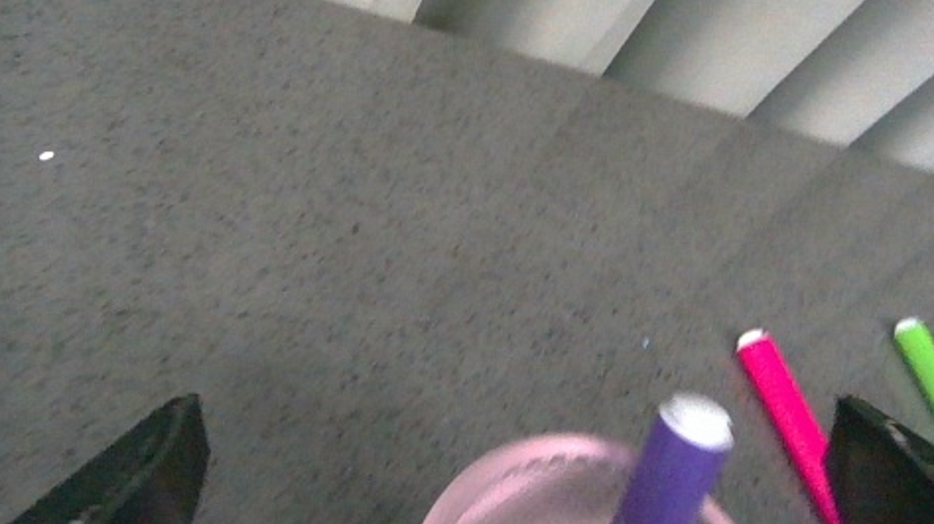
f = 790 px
in-plane offset from the gripper axis to the purple pen located at x=690, y=438: right 2.8 cm and down 1.2 cm
distance camera to the purple pen located at x=690, y=438: 11.7 cm
the pink pen located at x=804, y=440 forward offset from the fingertips along the gripper's pointing direction: 18.1 cm
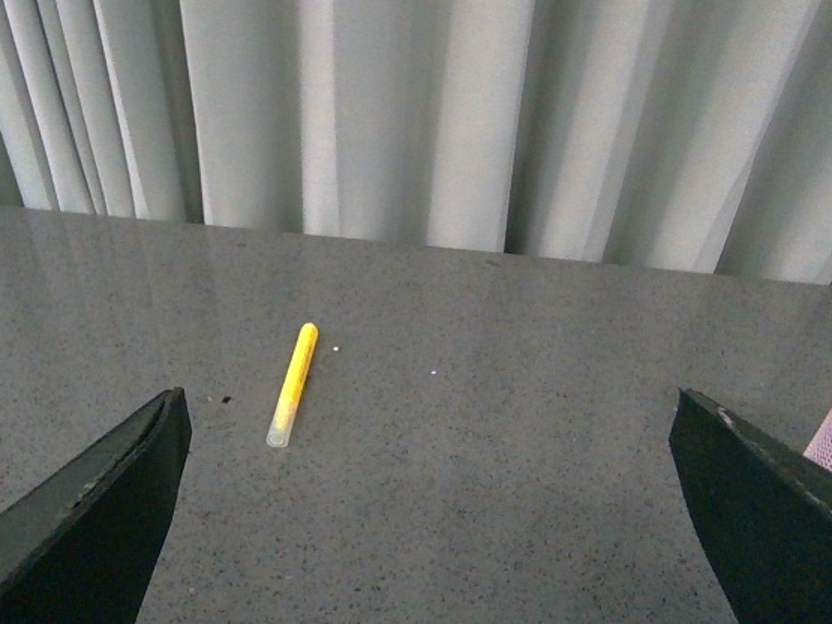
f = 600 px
in-plane offset from the gripper axis to the yellow-green pen located at x=278, y=435: left 7.3 cm and down 23.1 cm
distance camera to the yellow-green pen located at x=278, y=435: 42.1 cm
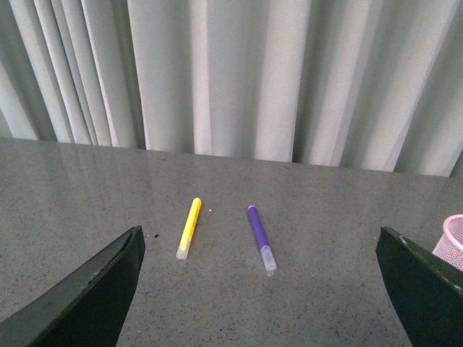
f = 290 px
in-plane offset from the gripper axis to the yellow-green pen located at x=182, y=252: left 7.9 cm and down 23.2 cm
distance camera to the purple pen located at x=269, y=262: 40.8 cm
